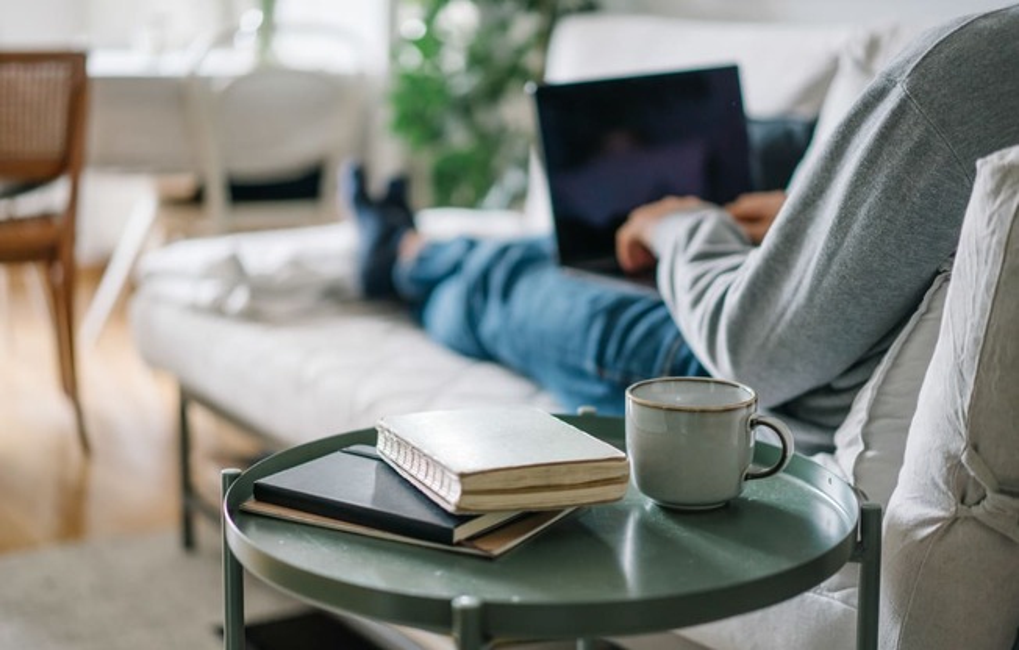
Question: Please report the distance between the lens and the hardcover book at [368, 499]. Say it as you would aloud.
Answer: one hundred fifty centimetres

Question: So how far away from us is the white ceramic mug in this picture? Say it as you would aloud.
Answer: one hundred fifty-one centimetres

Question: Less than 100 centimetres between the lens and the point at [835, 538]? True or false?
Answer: false

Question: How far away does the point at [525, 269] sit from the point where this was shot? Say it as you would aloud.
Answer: two hundred twenty centimetres

